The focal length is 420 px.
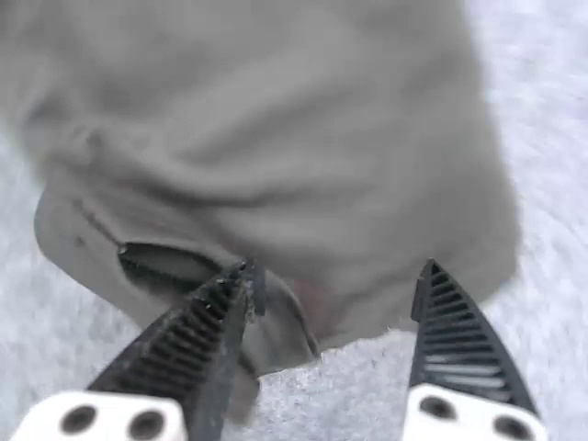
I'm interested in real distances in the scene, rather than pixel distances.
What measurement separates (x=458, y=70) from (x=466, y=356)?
0.12 m

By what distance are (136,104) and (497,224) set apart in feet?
0.53

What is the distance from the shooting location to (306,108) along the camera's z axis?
6.24 inches

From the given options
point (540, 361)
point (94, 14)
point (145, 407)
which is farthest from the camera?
point (540, 361)

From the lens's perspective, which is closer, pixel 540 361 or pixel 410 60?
pixel 410 60

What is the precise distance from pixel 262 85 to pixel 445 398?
119mm

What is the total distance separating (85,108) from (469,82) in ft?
0.47

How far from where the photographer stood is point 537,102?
17.3 centimetres

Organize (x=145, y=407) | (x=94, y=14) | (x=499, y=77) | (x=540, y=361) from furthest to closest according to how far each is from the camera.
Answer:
(x=540, y=361), (x=499, y=77), (x=94, y=14), (x=145, y=407)

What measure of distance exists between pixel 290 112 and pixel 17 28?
95 mm

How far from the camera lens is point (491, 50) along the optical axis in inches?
6.38

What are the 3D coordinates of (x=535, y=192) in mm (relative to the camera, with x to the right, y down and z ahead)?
(112, -11, 191)

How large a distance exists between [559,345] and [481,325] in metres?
0.18

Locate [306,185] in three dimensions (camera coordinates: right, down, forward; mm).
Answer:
(7, -12, 166)

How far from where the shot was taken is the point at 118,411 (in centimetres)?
7.1

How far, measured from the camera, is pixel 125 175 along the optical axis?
0.15 m

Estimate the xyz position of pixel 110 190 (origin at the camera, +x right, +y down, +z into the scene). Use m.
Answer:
(-0.066, -0.009, 0.156)

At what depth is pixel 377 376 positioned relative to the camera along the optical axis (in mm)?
223

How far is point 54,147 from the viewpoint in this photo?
0.15 metres

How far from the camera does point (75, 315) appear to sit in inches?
7.21

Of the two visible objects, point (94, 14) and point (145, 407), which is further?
point (94, 14)

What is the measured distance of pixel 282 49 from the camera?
151 millimetres

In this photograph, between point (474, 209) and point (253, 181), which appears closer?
point (253, 181)
